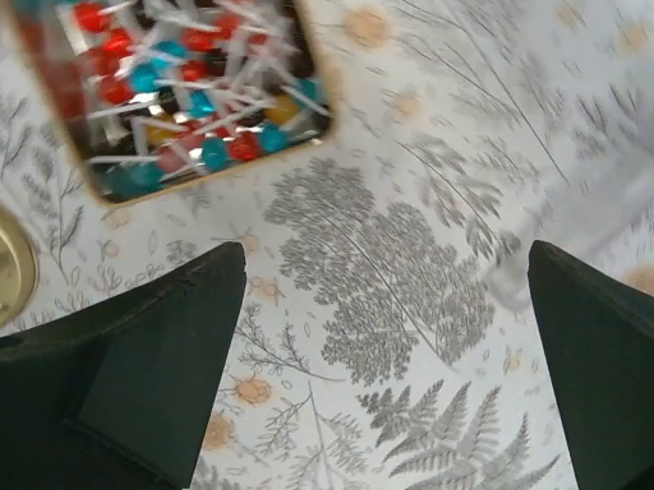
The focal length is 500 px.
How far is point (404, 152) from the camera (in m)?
0.275
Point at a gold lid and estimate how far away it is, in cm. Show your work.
Pixel: (9, 260)
Edge pixels: (9, 212), (9, 320)
Span in pixels = 320 - 212 = 108 px
True span ≈ 5.8 cm
Distance from the camera = focal length · true span / span in pixels = 500 · 5.8 / 108 = 26.9 cm
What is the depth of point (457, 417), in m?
0.319
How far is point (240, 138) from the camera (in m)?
0.249
